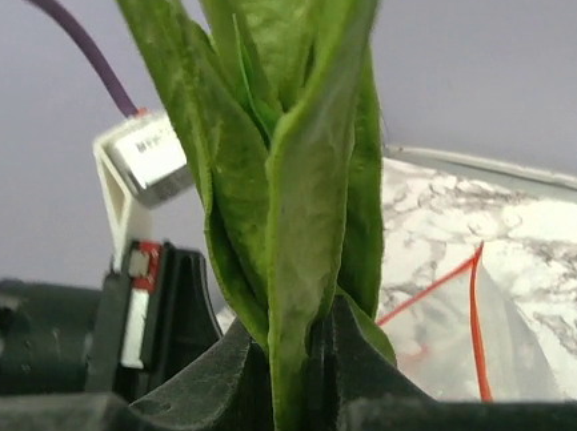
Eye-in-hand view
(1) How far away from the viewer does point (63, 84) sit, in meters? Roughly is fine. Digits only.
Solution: 0.64
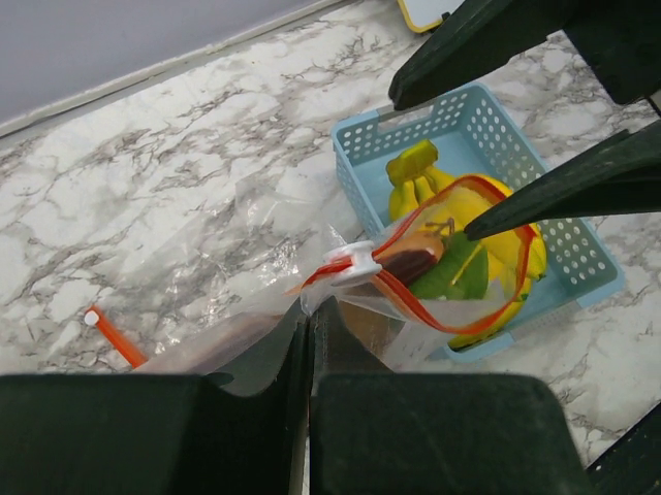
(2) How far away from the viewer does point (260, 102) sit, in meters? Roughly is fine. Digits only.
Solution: 0.58
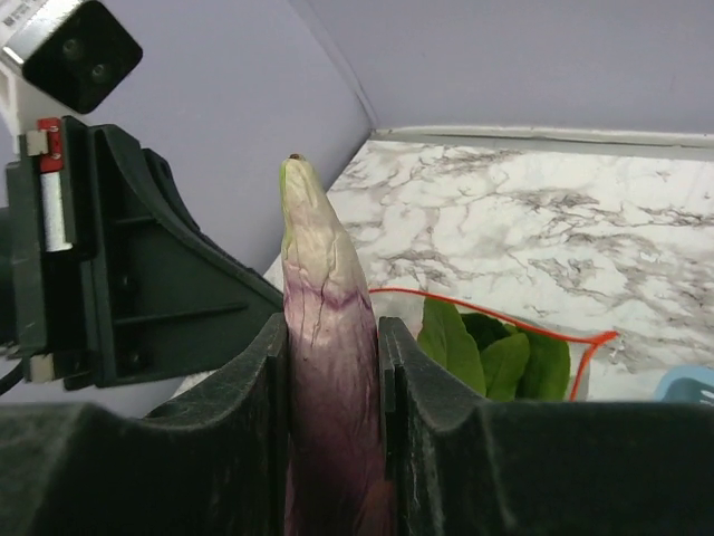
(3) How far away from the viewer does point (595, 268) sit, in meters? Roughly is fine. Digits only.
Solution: 0.44
